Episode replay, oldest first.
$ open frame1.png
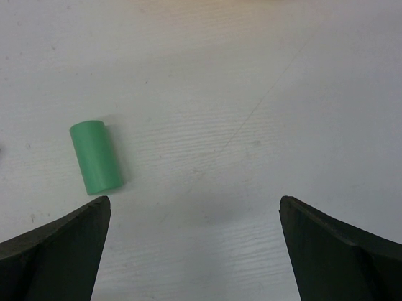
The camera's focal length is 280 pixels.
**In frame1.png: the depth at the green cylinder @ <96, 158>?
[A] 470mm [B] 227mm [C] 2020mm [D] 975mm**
B

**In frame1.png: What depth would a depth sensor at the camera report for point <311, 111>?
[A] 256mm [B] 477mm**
A

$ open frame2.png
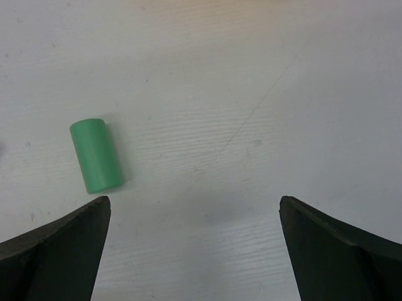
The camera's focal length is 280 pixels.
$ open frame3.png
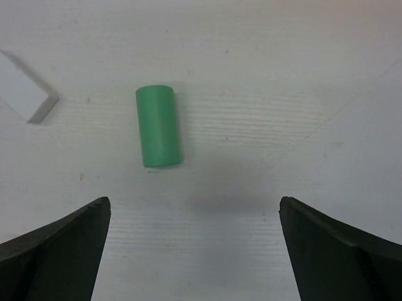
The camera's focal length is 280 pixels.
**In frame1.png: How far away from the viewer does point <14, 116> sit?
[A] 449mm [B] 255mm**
B

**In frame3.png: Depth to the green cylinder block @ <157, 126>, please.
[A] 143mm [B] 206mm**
B

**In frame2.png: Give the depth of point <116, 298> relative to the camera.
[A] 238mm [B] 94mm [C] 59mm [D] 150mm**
A

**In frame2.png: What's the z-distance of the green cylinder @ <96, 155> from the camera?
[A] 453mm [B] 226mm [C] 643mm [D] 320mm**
B

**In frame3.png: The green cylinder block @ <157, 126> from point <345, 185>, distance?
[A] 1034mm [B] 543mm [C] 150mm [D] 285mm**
C

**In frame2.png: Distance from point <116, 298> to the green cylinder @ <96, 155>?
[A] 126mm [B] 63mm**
A

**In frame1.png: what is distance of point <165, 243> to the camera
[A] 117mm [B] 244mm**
B

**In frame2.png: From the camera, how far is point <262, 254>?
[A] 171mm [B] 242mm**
B

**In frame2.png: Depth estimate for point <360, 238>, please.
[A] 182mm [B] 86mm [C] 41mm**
B

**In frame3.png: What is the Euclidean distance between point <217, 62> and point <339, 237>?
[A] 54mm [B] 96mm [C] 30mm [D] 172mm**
D

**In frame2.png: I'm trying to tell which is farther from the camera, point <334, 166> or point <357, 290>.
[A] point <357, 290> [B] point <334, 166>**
B

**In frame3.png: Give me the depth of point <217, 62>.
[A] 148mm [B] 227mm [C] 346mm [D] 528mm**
B

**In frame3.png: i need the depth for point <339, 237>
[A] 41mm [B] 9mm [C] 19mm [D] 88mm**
D

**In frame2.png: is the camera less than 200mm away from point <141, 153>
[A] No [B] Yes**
A

